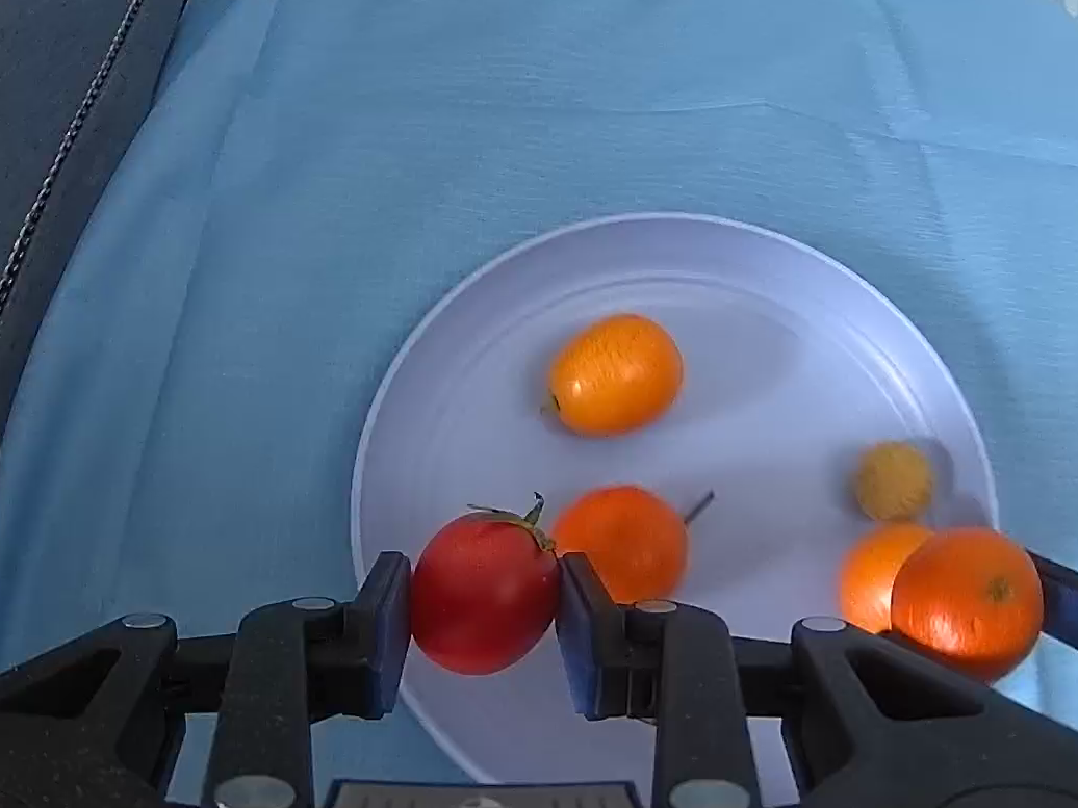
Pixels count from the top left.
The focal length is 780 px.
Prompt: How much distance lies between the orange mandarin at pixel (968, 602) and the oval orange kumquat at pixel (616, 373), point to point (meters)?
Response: 0.12 m

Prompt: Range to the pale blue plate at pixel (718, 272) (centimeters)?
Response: 25 cm

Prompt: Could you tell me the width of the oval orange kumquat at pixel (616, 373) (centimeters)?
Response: 4 cm

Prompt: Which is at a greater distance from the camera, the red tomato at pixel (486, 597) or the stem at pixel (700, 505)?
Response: the stem

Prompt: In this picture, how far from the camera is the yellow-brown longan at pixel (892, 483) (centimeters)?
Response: 21 cm

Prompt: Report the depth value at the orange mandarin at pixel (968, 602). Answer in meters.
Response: 0.14 m

